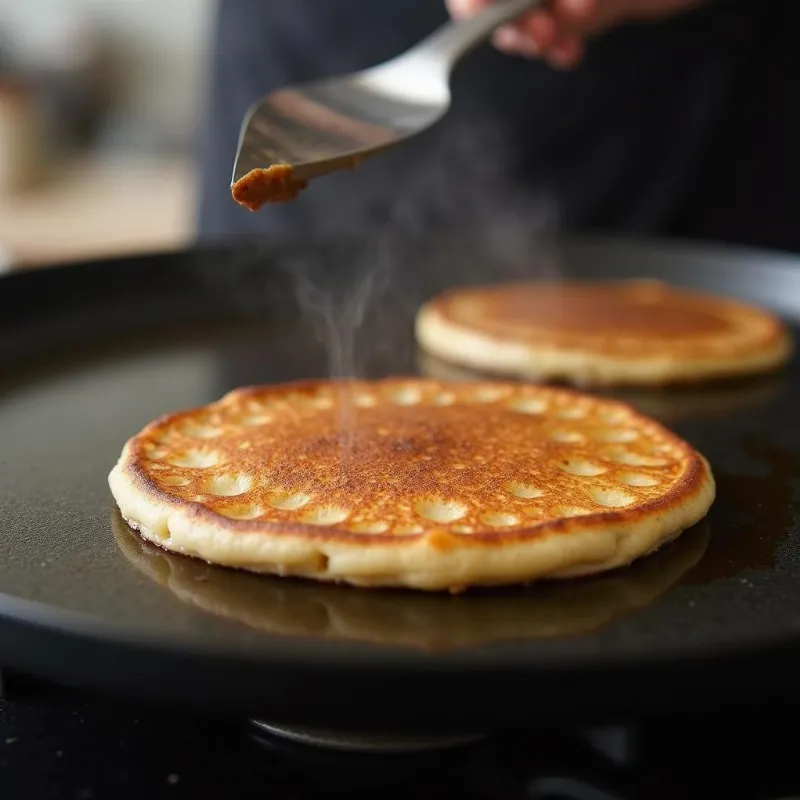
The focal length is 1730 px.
Along its longest axis, how long is the pancake @ <409, 483>? Answer: 5 inches
